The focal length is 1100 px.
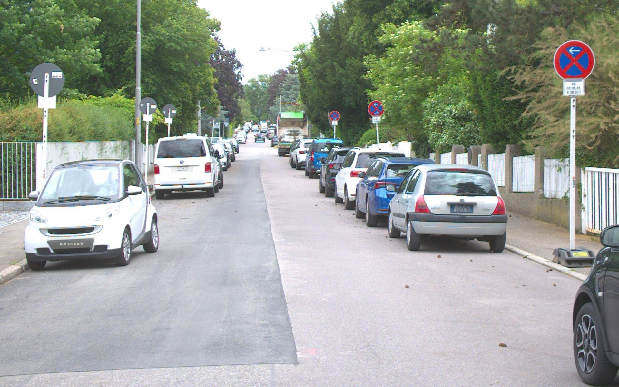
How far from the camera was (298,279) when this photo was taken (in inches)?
541

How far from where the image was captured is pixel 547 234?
21.4 m

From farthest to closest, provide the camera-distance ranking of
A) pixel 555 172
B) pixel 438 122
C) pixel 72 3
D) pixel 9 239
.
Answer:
pixel 72 3
pixel 438 122
pixel 555 172
pixel 9 239

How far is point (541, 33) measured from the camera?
24.0 meters

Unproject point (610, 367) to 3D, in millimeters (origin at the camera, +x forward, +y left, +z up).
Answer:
(7524, -2064, -1204)

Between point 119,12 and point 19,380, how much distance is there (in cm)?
4556

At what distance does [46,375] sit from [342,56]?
70706 millimetres

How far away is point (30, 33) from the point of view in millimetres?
40512

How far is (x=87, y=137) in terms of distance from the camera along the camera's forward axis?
3424 cm

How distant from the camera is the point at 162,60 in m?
55.4

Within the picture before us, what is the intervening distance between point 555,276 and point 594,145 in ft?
22.4

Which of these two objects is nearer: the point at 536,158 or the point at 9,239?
the point at 9,239

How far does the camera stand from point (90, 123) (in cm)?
3425

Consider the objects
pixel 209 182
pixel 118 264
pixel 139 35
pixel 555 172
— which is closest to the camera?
pixel 118 264

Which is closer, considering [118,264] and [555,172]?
[118,264]

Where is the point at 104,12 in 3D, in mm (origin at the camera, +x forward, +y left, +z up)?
(51046, 9353, 8141)

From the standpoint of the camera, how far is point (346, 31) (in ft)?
245

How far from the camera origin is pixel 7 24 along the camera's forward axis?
3960cm

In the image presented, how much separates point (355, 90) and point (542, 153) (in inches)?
2037

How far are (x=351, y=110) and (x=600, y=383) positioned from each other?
7015 centimetres

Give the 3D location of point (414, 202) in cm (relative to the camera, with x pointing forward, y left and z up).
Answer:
(1862, -180, -22)

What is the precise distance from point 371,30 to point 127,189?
44.9m

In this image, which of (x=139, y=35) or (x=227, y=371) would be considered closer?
(x=227, y=371)
